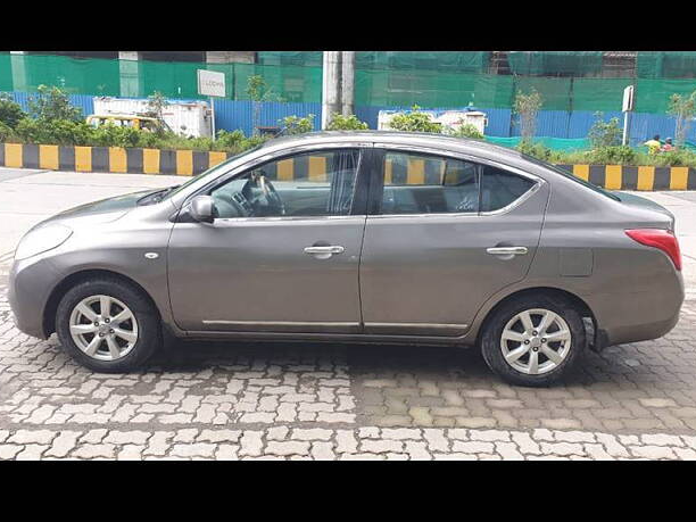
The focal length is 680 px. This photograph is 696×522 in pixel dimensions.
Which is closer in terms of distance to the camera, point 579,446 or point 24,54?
point 579,446

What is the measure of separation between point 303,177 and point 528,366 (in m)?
1.87

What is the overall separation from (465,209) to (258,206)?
130cm

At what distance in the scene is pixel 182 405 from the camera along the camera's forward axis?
3995 mm

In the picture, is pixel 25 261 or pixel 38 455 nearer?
pixel 38 455

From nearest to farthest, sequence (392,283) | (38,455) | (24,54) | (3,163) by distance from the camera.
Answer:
(38,455) → (392,283) → (3,163) → (24,54)

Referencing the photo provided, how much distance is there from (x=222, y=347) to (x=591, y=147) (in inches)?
604

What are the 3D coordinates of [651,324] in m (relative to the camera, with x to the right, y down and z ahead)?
(1.89, 0.40, 4.24)

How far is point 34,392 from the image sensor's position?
13.6ft

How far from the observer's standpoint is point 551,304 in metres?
4.22

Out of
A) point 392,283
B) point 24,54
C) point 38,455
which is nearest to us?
point 38,455

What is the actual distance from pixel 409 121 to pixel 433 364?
474 inches

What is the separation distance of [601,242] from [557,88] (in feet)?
69.6

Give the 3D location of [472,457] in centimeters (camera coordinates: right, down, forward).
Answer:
(63, 100, 347)

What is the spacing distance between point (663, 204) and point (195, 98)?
16.2m

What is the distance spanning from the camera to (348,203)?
14.0 feet

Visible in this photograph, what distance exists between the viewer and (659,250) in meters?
4.14

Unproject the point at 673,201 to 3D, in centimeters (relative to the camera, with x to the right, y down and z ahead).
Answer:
(649, -118, 1357)

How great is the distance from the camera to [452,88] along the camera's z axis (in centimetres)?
2362

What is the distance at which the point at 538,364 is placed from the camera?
430cm

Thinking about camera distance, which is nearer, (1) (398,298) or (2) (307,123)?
(1) (398,298)

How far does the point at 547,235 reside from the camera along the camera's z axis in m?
4.15

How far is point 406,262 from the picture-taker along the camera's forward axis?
4.16 metres
